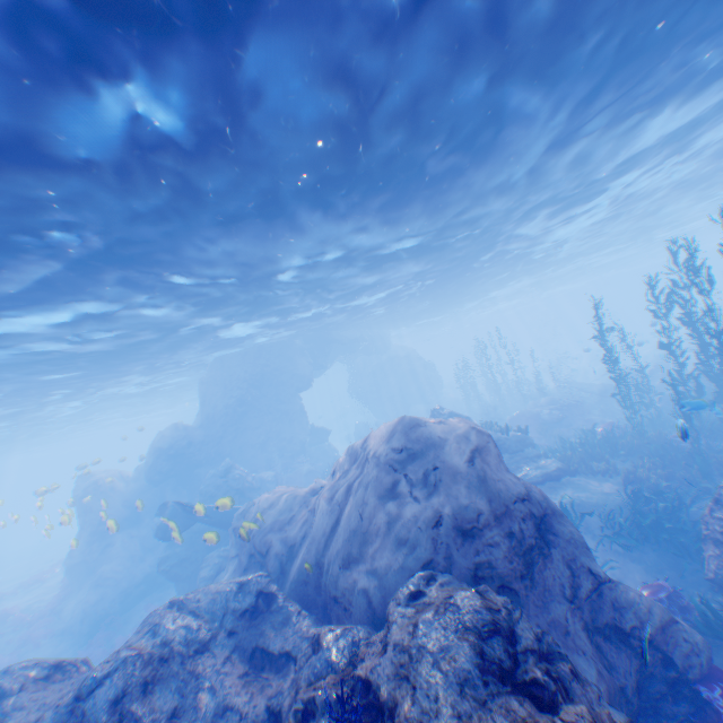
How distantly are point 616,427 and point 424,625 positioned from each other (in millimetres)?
18187

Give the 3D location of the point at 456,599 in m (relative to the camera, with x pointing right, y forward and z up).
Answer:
(1.20, 4.56, -3.00)

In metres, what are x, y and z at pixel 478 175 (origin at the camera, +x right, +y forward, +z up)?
(4.21, 13.01, 6.69)

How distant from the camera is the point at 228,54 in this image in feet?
20.1

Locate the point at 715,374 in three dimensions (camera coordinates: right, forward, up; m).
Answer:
(13.70, 13.98, -0.50)

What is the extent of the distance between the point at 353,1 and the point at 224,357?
86.2 ft

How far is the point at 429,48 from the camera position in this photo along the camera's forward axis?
7.20 m

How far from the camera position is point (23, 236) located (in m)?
8.86

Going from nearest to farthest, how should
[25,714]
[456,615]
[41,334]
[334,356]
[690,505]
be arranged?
[456,615]
[25,714]
[690,505]
[41,334]
[334,356]

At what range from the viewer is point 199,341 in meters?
23.1

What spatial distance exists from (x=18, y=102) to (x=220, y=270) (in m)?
8.26

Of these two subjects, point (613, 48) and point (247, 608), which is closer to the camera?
point (247, 608)

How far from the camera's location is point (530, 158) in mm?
12977

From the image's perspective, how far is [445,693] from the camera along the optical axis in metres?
3.60

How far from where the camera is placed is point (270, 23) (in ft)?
19.1

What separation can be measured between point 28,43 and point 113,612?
986 inches

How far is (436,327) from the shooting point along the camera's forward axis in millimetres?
58688

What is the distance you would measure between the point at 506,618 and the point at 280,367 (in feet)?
93.6

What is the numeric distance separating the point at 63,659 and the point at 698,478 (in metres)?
18.5

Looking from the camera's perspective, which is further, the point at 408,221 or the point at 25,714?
the point at 408,221

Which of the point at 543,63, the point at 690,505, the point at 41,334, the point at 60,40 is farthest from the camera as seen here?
the point at 41,334

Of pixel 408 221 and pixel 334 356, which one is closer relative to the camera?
pixel 408 221

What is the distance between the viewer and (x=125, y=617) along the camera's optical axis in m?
19.8
